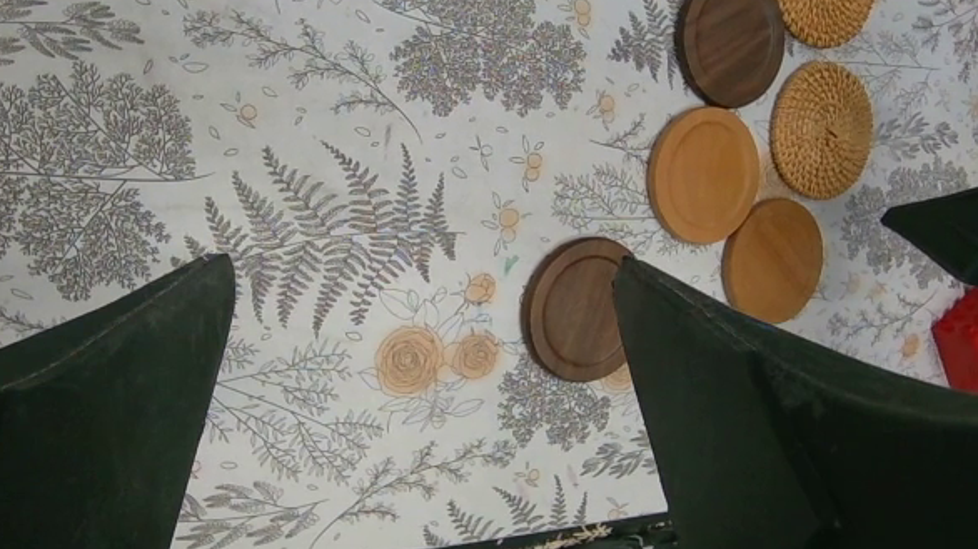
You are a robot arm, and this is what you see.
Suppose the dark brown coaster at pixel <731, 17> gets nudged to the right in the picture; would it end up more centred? No
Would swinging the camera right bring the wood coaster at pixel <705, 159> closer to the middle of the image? Yes
